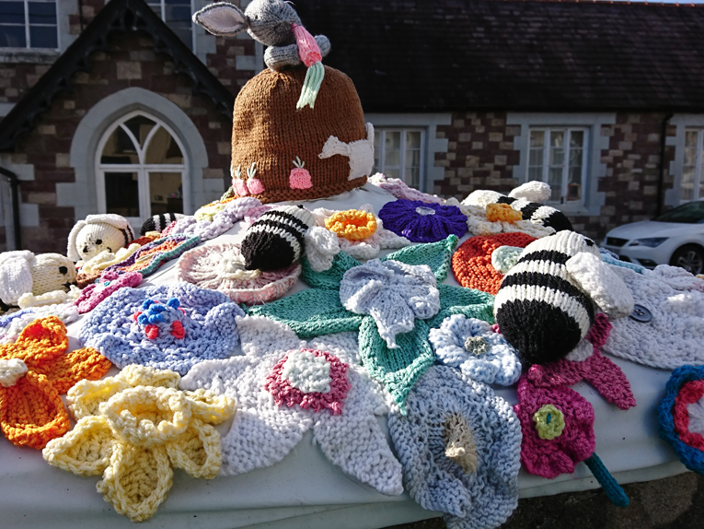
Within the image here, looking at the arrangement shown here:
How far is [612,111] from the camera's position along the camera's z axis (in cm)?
990

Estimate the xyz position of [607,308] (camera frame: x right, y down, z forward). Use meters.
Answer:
(0.71, 0.12, 1.54)

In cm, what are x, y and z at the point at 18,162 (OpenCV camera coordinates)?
(-473, -145, 725)

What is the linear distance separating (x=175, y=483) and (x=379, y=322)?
0.74 meters

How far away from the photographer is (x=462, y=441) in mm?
1460

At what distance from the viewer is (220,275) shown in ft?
6.09

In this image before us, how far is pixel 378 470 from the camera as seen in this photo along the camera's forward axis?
1407 millimetres

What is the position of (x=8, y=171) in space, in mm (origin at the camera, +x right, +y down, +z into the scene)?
(-4809, -1296, 7136)

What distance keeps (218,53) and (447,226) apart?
23.0 ft

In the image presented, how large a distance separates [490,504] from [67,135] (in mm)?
7683

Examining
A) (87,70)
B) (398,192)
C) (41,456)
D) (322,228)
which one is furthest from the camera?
(87,70)

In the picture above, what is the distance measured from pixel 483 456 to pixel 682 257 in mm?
8344

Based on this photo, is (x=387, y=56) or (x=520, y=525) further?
(x=387, y=56)

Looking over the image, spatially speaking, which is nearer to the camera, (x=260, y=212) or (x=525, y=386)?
(x=525, y=386)

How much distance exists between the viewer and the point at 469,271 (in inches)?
79.8

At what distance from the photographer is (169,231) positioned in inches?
93.0

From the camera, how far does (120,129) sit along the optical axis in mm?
7645

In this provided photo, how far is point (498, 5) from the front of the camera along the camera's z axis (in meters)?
11.0

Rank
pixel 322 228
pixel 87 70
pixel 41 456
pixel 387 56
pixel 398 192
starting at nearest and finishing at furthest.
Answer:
1. pixel 41 456
2. pixel 322 228
3. pixel 398 192
4. pixel 87 70
5. pixel 387 56

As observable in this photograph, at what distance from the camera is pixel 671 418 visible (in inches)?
65.2

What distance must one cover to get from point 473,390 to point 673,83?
11.0 meters

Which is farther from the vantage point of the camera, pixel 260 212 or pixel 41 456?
pixel 260 212

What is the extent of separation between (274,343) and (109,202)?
7.18m
